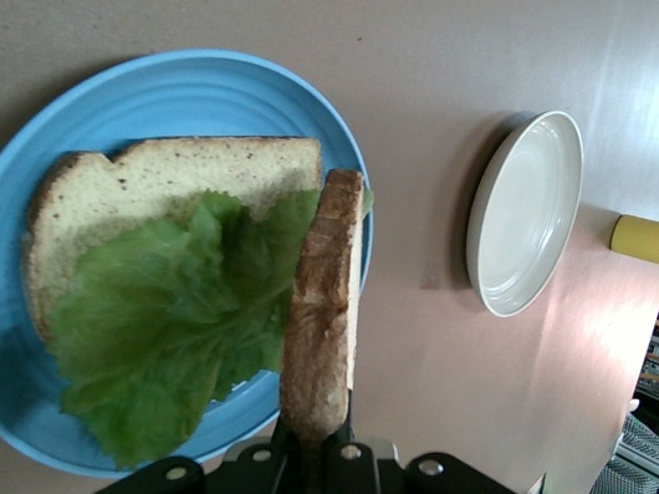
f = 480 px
- true distance the spot at pixel (178, 163) to the spot at pixel (173, 436): 0.118 metres
- depth of the spot at pixel (76, 298): 0.183 metres
- the spot at pixel (546, 474) camera range: 0.841 metres
- farther from camera (the spot at pixel (328, 86) vs the spot at pixel (173, 436)): the spot at pixel (328, 86)
- Euclidean distance the spot at pixel (546, 474) to the spot at pixel (76, 298): 0.900 metres
